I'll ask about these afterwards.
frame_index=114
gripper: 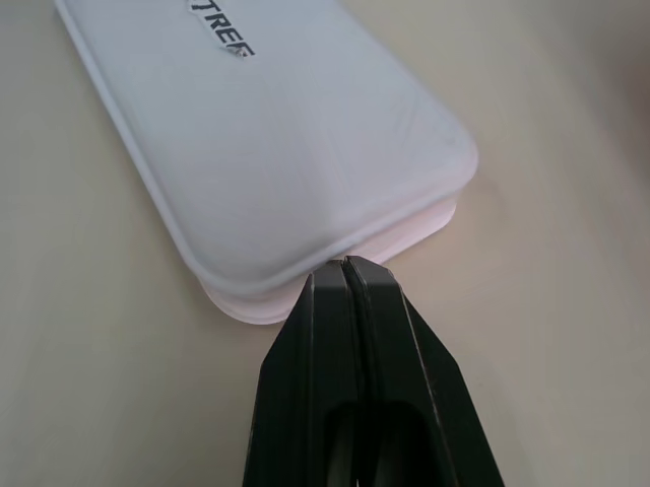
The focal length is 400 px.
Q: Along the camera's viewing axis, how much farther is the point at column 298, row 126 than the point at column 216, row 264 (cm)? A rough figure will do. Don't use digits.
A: two centimetres
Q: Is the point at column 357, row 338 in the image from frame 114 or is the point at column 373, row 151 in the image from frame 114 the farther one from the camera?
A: the point at column 373, row 151 in the image from frame 114
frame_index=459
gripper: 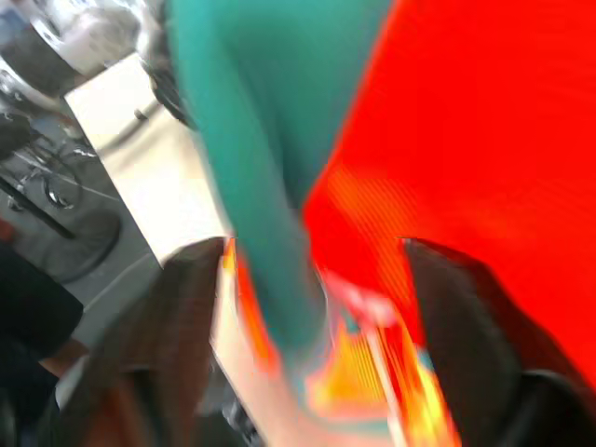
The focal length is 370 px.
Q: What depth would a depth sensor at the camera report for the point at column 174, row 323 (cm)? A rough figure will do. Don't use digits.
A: seven centimetres
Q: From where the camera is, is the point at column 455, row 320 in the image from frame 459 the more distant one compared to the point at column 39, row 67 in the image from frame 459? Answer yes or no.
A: no
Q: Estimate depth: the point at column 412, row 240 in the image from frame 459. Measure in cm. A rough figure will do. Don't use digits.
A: ten centimetres
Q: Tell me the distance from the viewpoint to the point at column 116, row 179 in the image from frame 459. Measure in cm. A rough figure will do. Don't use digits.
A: thirty-eight centimetres
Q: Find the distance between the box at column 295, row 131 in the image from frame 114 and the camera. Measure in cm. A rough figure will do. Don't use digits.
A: eleven centimetres
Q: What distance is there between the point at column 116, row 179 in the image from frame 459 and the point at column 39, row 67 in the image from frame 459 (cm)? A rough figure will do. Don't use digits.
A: twelve centimetres
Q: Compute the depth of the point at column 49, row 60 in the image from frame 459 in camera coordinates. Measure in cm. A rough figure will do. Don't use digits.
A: twenty-nine centimetres
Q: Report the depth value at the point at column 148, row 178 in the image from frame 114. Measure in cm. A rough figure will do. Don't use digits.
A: eleven centimetres
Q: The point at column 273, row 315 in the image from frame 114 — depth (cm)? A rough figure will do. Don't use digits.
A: eleven centimetres
